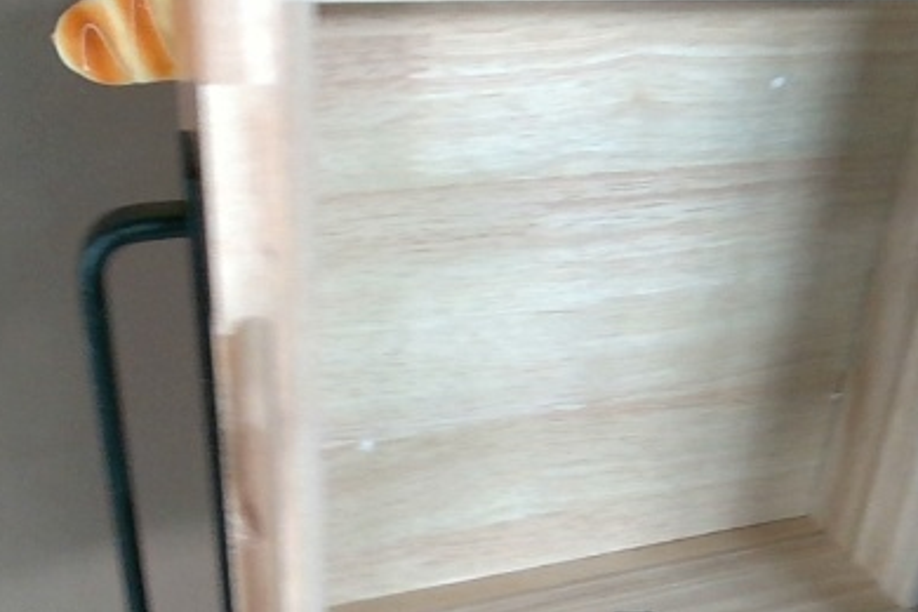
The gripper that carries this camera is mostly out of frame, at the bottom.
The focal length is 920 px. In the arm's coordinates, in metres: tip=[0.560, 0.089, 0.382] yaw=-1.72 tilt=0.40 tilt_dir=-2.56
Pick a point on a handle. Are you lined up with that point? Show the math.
Handle: pixel (132, 224)
Where the gripper would land: (272, 381)
Gap right in the image ≈ -0.028 m
Gap up in the image ≈ 0.028 m
Image right, in the arm's axes = (cos(yaw), sin(yaw)) = (cos(-1.72), sin(-1.72)) = (-0.149, -0.989)
Image up, in the arm's axes = (-sin(yaw), cos(yaw)) = (0.989, -0.149)
Move = gap right × image right + gap up × image up = -0.028 × (-0.149, -0.989) + 0.028 × (0.989, -0.149) = (0.032, 0.024) m
Goal = tip + move = (0.560, 0.089) + (0.032, 0.024) = (0.592, 0.113) m
Length of the move = √(0.032² + 0.024²) = 0.040 m
Lined up (within 0.02 m)? 0.040 ≥ 0.02, so no
